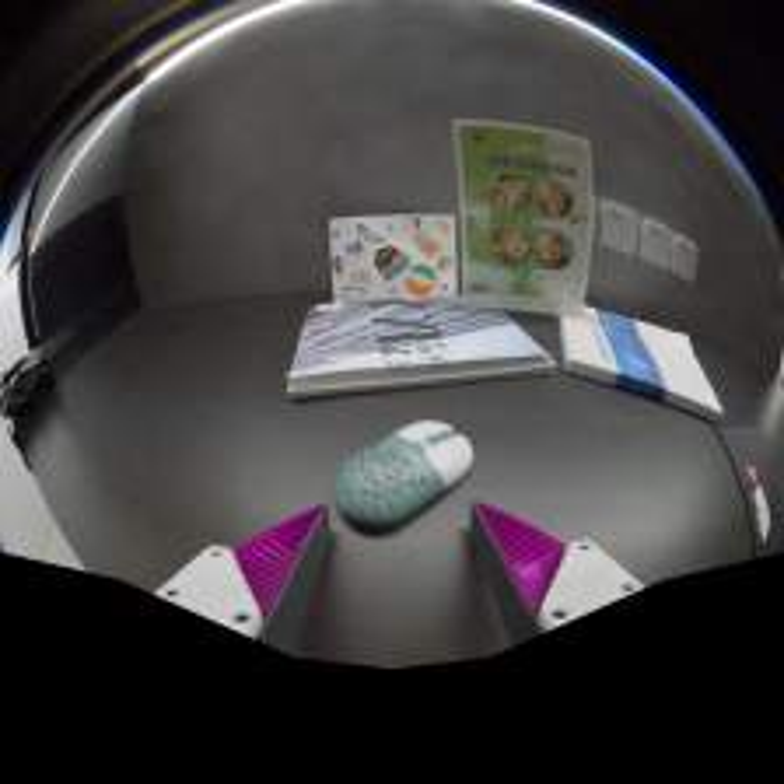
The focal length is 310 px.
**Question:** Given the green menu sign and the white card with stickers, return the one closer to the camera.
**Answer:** Pretty sure it's the green menu sign.

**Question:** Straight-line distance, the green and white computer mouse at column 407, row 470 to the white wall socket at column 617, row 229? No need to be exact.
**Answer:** I get 56 cm.

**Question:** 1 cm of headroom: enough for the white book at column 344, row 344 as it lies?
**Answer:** no

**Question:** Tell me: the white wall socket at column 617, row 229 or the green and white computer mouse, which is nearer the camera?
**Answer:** I'd say the green and white computer mouse.

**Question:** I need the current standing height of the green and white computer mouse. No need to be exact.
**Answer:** Its top is 3 cm up.

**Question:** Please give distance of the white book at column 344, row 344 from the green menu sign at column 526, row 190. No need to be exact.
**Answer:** I get 34 cm.

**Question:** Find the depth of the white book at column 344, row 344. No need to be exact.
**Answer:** It's about 37 cm away.

